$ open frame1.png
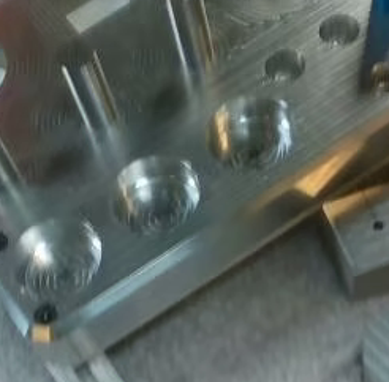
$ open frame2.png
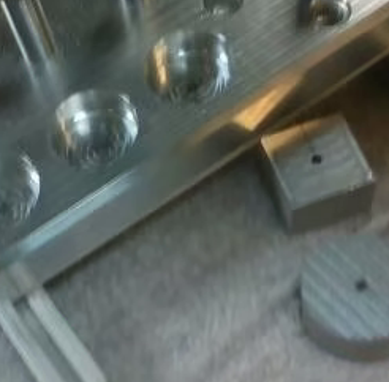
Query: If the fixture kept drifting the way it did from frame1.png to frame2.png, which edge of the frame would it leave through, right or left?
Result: Left.
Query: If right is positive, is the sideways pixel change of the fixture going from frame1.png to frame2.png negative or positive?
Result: Negative.
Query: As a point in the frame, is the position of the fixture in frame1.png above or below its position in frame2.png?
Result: Below.
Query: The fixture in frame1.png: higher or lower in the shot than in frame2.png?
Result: Lower.
